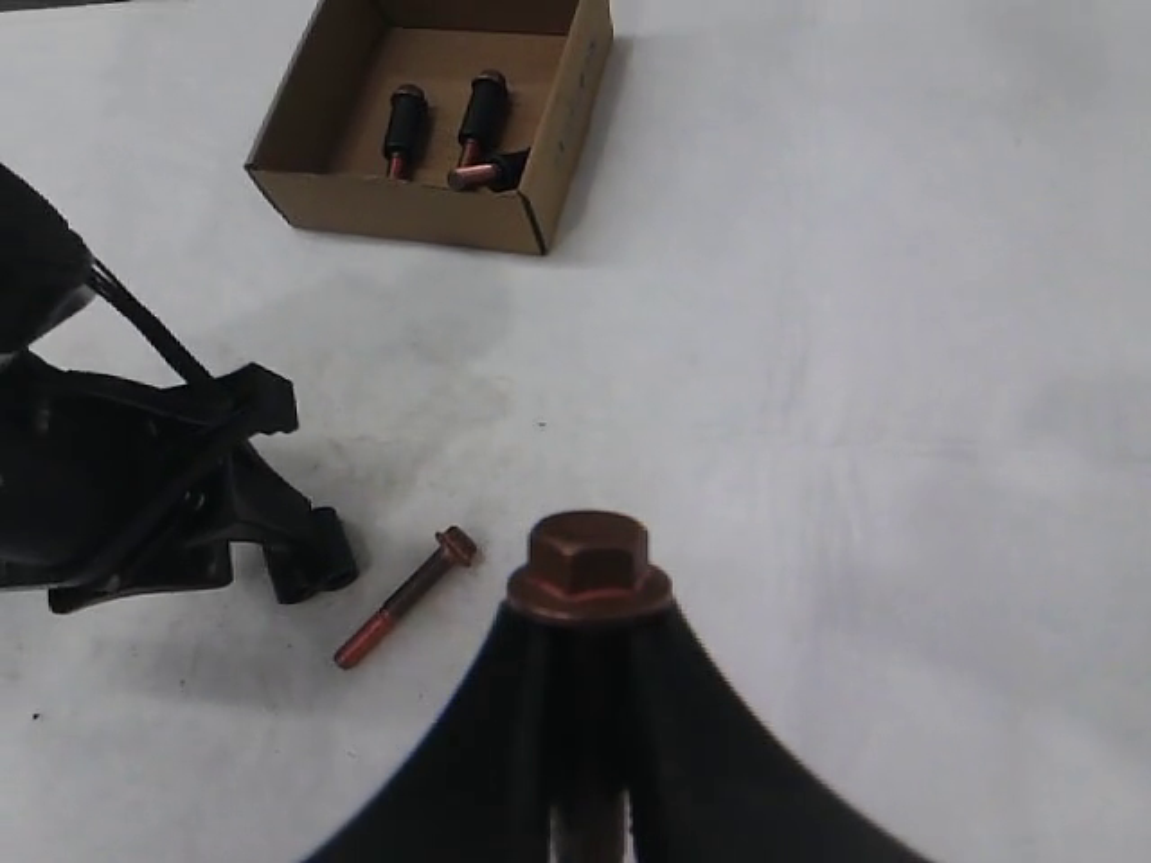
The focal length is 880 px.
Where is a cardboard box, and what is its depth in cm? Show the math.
Location: (398, 205)
Edges: (276, 96), (589, 130)
Size in the image = √((589 − 276)² + (130 − 96)²) = 315 px
True size ≈ 16.6 cm
Depth = focal length × true size / size in the image = 880 × 16.6 / 315 = 46.4 cm
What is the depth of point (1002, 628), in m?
0.34
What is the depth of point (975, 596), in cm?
34.8
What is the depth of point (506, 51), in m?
0.52
